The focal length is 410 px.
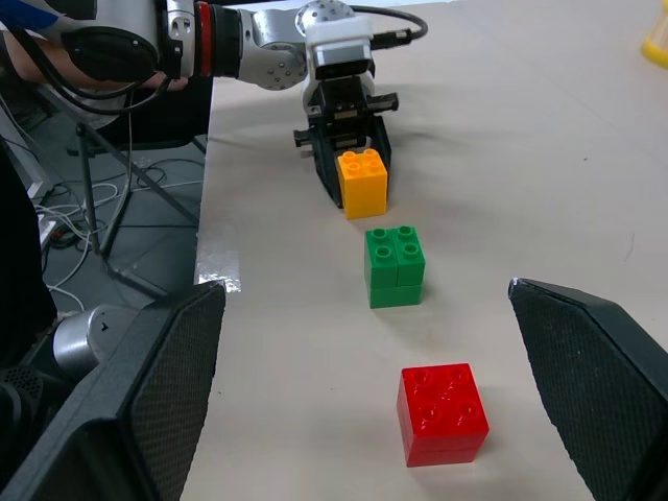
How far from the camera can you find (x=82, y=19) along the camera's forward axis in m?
0.28

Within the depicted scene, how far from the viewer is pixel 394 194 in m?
0.33

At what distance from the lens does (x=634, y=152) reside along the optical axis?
351 millimetres

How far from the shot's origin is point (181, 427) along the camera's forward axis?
0.07 m

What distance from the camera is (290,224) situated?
0.31m

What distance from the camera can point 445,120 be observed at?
1.328 ft

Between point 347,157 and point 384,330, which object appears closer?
point 384,330

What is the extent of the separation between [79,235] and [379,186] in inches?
55.46

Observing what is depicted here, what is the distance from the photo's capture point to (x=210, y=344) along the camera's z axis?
0.280 feet

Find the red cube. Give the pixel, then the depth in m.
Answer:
(444,414), 0.160 m

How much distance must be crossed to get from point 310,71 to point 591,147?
252mm

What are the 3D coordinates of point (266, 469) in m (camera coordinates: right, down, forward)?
(-0.029, 0.100, 0.187)

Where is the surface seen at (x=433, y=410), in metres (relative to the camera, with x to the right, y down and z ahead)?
(0.040, 0.063, 0.161)

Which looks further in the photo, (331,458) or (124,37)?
(124,37)

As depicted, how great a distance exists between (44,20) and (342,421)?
1.017 feet

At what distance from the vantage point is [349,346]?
232mm

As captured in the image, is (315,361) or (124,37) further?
(124,37)

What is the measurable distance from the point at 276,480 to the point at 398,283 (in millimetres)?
116
